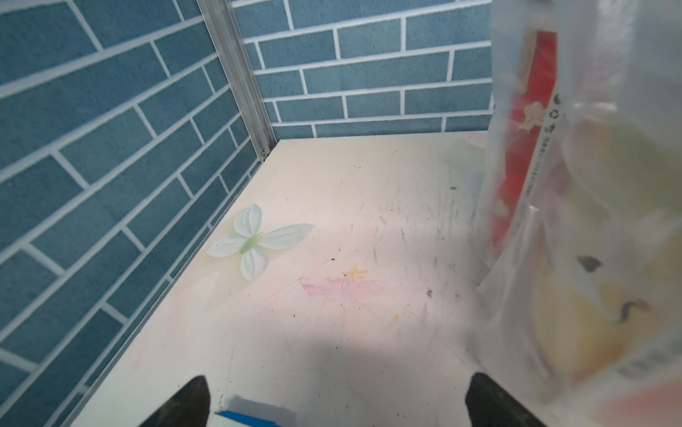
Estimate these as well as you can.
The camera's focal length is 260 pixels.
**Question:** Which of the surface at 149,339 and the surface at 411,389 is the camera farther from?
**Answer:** I think the surface at 149,339.

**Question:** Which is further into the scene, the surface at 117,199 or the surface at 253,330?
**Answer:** It's the surface at 117,199.

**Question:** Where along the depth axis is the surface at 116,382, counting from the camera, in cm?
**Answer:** I'd say 19.8 centimetres.

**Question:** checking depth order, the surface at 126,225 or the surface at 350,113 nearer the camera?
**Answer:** The surface at 126,225 is closer to the camera.

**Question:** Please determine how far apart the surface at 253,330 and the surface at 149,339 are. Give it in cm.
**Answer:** About 9.7 centimetres apart.

